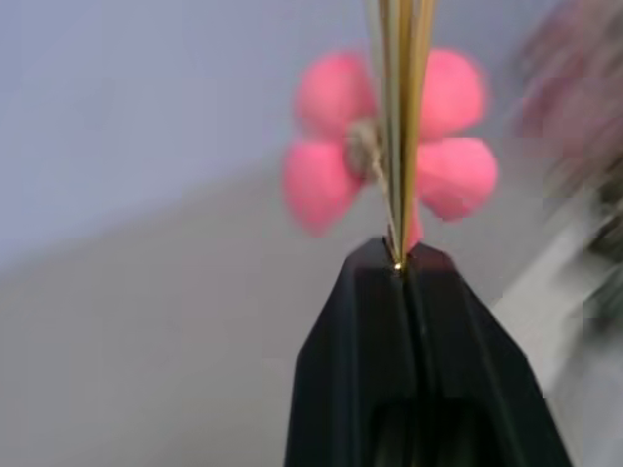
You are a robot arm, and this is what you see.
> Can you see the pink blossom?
Yes
